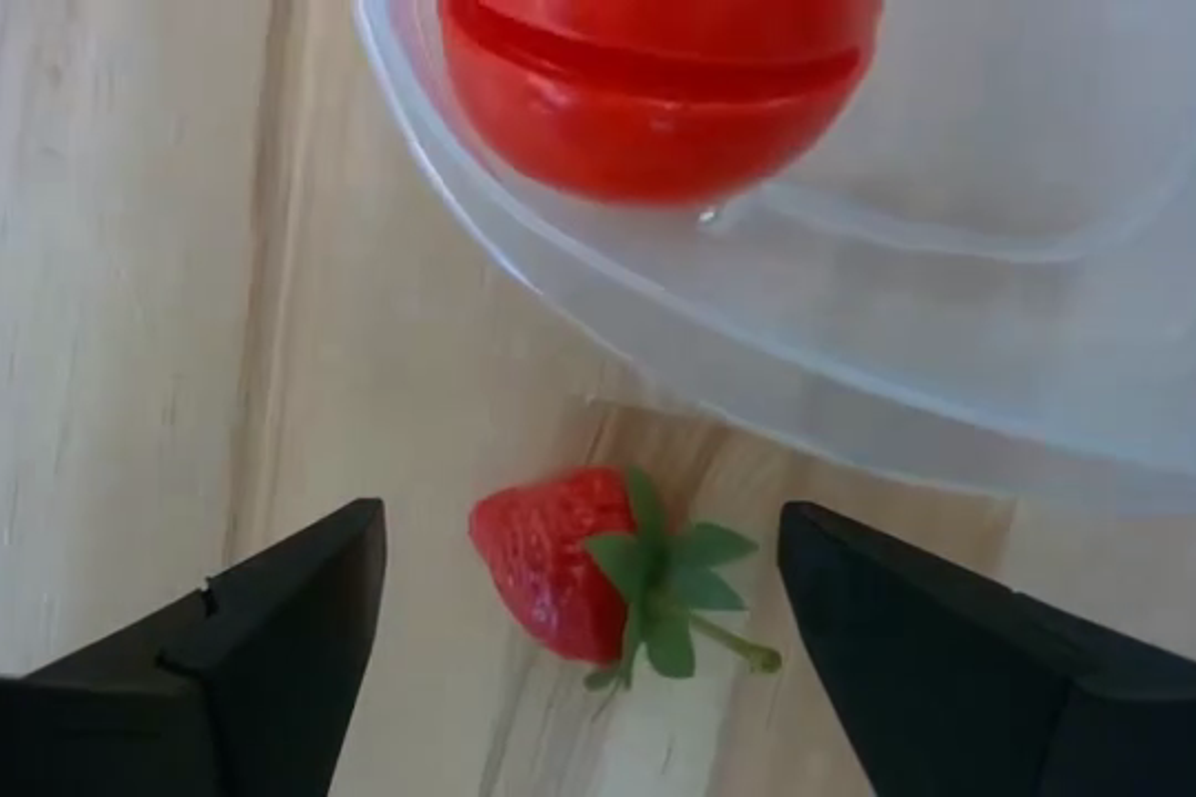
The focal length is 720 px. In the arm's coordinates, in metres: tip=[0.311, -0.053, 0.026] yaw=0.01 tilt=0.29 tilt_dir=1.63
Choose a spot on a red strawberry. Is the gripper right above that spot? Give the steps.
Red strawberry: pixel (570, 567)
Spot straight below the gripper: (578, 505)
Error right in the image ≈ -0.001 m
Error up in the image ≈ -0.011 m
Image right, in the arm's axes = (cos(yaw), sin(yaw)) = (cos(0.01), sin(0.01)) = (1.000, 0.010)
Image up, in the arm's axes = (-sin(yaw), cos(yaw)) = (-0.010, 1.000)
Move = error right · image right + error up · image up = -0.001 · (1.000, 0.010) + (-0.011) · (-0.010, 1.000) = (-0.001, -0.011) m
Target = tip + move = (0.311, -0.053) + (-0.001, -0.011) = (0.310, -0.064) m
Distance to move = √((-0.001)² + (-0.011)²) = 0.011 m
Lined up (within 0.02 m)? 0.011 < 0.02, so yes
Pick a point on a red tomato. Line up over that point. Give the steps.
Red tomato: pixel (658, 91)
Spot straight below the gripper: (578, 505)
Error right in the image ≈ 0.008 m
Error up in the image ≈ 0.060 m
Image right, in the arm's axes = (cos(yaw), sin(yaw)) = (cos(0.01), sin(0.01)) = (1.000, 0.010)
Image up, in the arm's axes = (-sin(yaw), cos(yaw)) = (-0.010, 1.000)
Move = error right · image right + error up · image up = 0.008 · (1.000, 0.010) + 0.060 · (-0.010, 1.000) = (0.007, 0.060) m
Target = tip + move = (0.311, -0.053) + (0.007, 0.060) = (0.318, 0.007) m
Distance to move = √(0.007² + 0.060²) = 0.060 m
Lined up already (within 0.02 m)? 0.060 ≥ 0.02, so no
